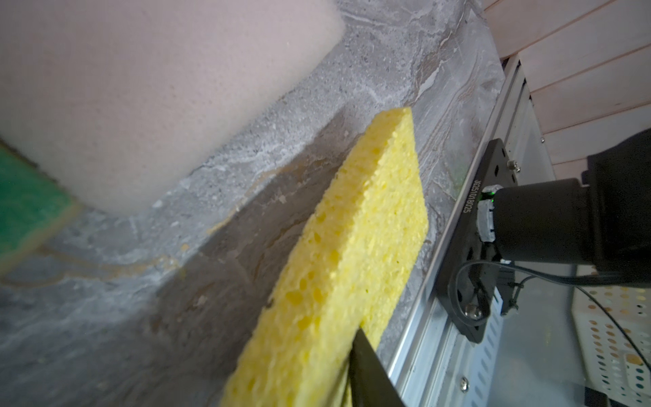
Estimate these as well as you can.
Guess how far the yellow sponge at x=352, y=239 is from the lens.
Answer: 2.7 inches
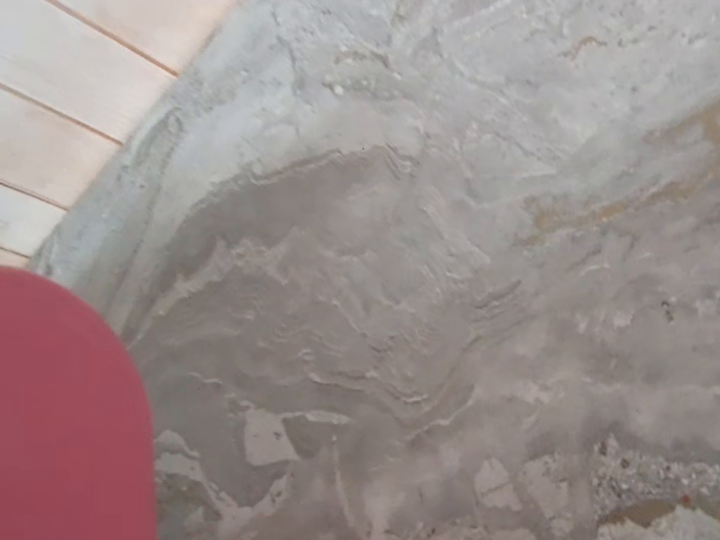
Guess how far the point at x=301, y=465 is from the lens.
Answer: 9.9 inches
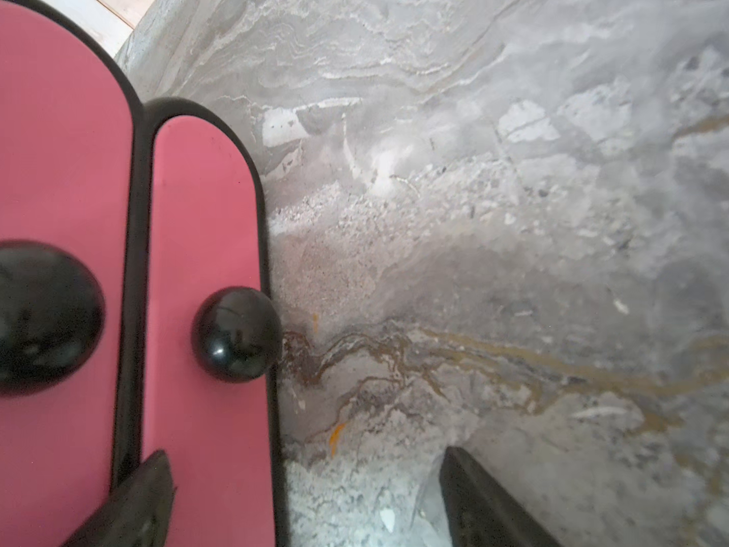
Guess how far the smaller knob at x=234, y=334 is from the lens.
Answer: 4.1 inches
